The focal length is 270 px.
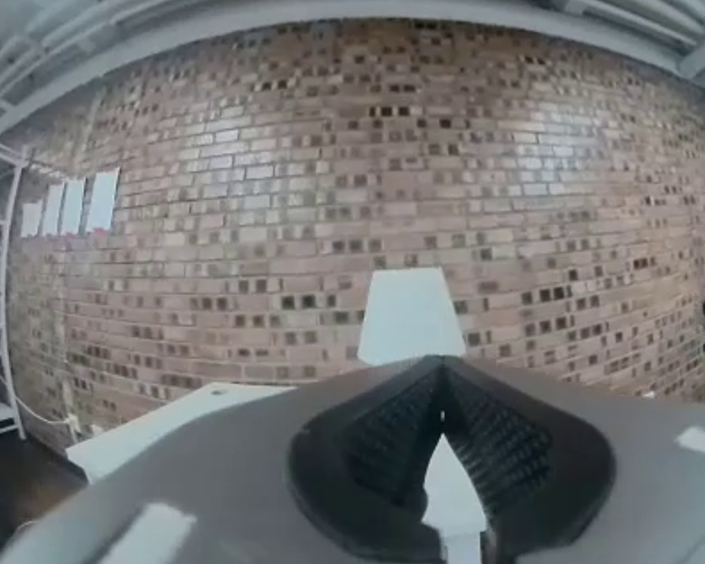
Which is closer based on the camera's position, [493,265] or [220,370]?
[493,265]

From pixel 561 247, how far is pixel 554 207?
6.58 inches

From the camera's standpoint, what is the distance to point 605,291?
79.9 centimetres

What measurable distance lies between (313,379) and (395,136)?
941 millimetres

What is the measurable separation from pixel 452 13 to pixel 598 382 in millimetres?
1934

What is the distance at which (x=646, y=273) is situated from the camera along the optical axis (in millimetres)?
756

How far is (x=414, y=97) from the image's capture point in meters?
0.923

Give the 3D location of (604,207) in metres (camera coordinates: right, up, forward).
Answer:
(1.067, 0.282, 0.793)

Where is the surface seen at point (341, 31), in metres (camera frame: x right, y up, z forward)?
(-0.140, 1.171, 0.981)

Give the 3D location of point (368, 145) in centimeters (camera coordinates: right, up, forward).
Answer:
(4.0, 51.5, 95.0)

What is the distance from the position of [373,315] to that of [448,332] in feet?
0.467

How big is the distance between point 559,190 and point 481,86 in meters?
0.589

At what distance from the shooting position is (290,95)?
1007mm

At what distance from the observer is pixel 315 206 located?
38.52 inches

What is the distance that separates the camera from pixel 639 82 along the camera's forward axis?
27.74 inches

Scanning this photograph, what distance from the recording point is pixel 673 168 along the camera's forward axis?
2.279 feet

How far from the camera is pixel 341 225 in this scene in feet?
3.159

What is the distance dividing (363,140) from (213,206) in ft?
2.104

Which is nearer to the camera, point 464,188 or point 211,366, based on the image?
point 464,188

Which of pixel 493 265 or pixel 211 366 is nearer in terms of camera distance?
pixel 493 265

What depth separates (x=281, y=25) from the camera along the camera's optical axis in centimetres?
103.2
